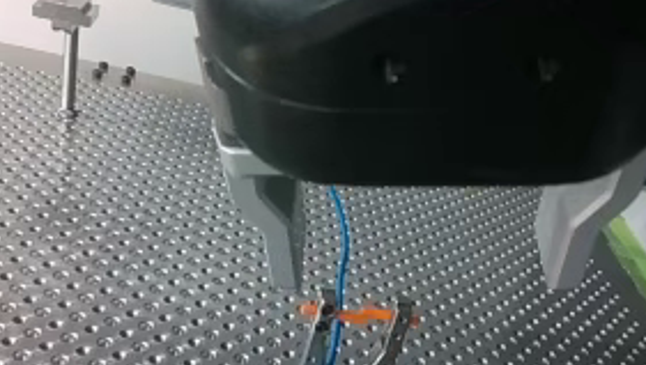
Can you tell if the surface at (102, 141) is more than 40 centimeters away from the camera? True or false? true
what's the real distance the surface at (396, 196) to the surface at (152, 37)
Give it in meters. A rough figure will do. ~0.72 meters
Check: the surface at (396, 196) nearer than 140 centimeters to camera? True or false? true
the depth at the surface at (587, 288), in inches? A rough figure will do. ~24 inches
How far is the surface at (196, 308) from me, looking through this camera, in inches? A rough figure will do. ~18 inches
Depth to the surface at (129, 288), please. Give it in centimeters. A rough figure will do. ~47 centimeters
